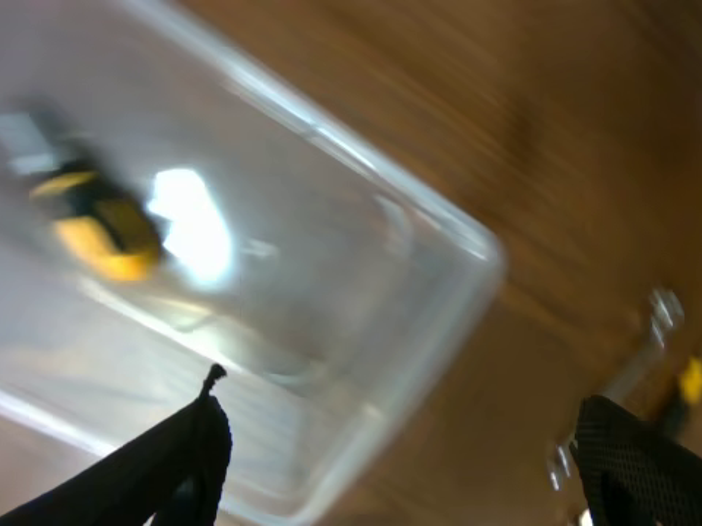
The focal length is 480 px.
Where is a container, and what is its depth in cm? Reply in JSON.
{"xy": [321, 290], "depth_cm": 31.5}
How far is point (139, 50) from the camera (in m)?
0.270
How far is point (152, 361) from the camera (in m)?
0.313
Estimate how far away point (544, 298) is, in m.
0.334
